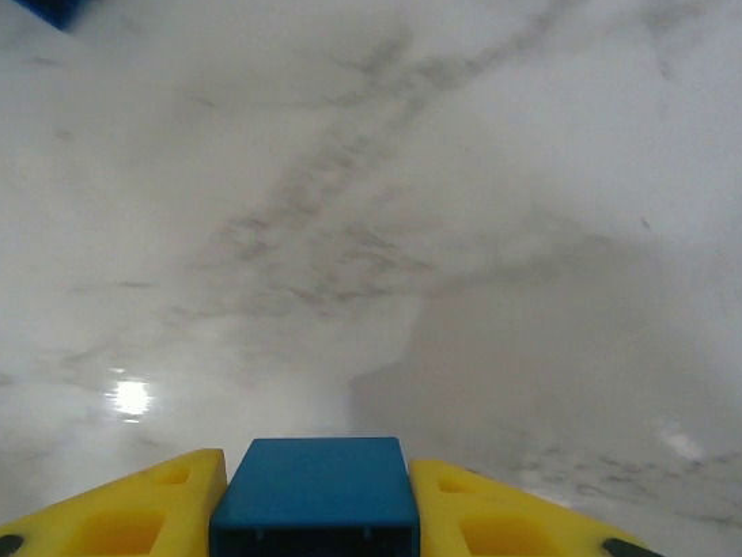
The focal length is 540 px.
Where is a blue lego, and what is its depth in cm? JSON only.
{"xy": [314, 520], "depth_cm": 7.1}
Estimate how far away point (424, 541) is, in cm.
6.5
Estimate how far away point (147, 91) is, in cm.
14.8
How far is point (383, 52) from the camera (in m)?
0.136
